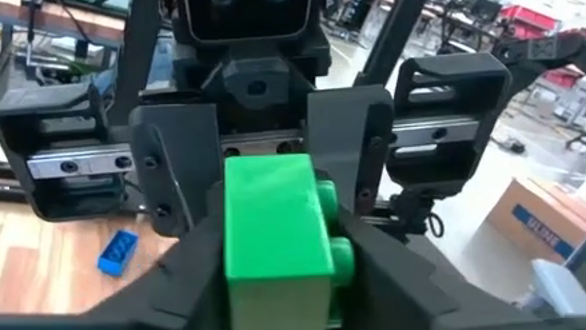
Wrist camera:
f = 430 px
the spot at pixel (566, 215) camera depth: 282.5 centimetres.
est. distance the spot at pixel (566, 215) to the spot at pixel (535, 197): 20.8 centimetres.
sensor-to-spot at pixel (54, 166) distance: 16.3 centimetres.
which nearer the spot at pixel (486, 107) or the spot at pixel (535, 197): The spot at pixel (486, 107).
camera range to the spot at pixel (236, 294): 8.0 centimetres.
greater camera distance (the spot at pixel (498, 273), the spot at pixel (333, 223)): The spot at pixel (498, 273).
